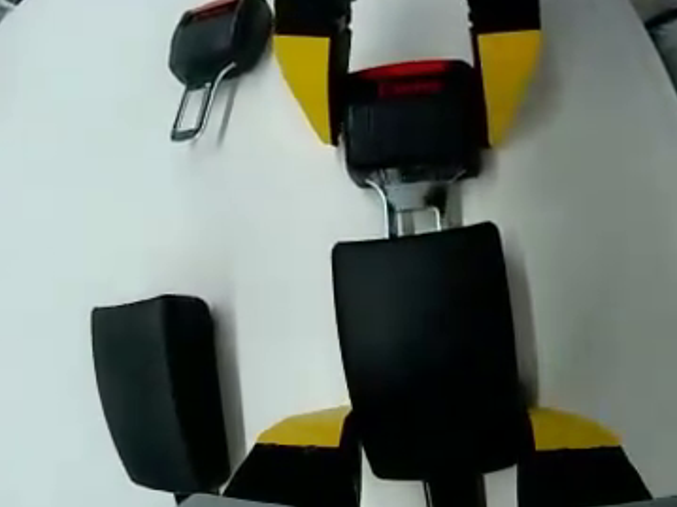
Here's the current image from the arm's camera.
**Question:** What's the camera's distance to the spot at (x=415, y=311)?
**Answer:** around 98 mm

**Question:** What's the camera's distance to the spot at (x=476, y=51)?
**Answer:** around 108 mm

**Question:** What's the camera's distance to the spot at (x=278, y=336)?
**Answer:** around 141 mm

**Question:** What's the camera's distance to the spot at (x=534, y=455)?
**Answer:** around 74 mm

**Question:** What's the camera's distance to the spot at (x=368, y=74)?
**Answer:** around 134 mm

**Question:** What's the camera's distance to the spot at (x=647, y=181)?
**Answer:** around 115 mm

